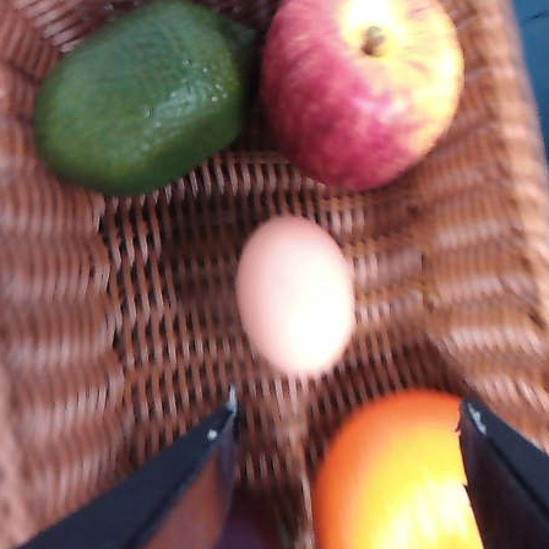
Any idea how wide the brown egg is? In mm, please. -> around 43mm
